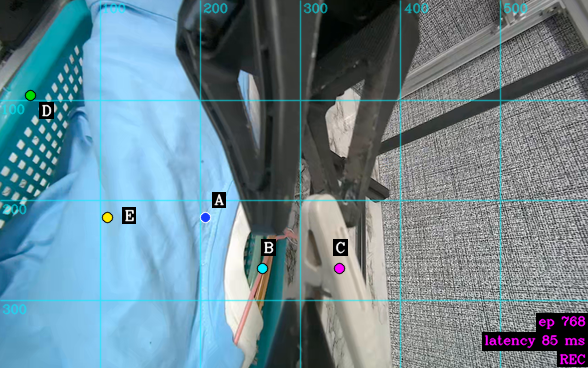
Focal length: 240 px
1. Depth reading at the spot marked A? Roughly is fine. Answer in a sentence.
The camera depth at the spot marked A is 23 centimetres.
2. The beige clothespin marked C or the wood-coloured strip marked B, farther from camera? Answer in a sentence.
Comparing the beige clothespin marked C with the wood-coloured strip marked B, the object at greater depth is the wood-coloured strip.
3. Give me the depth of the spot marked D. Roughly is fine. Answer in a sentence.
The camera sees the spot marked D at a depth of 18 centimetres.
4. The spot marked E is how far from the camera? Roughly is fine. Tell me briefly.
The spot marked E sits 18 centimetres from the camera.
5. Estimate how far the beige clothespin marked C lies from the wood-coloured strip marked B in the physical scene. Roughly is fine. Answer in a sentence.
The distance of the wood-coloured strip marked B from the beige clothespin marked C is about 19 centimetres.
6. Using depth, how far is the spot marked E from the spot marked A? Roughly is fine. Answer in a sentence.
Measured in 3D, the distance from the spot marked E to the spot marked A is 7 centimetres.
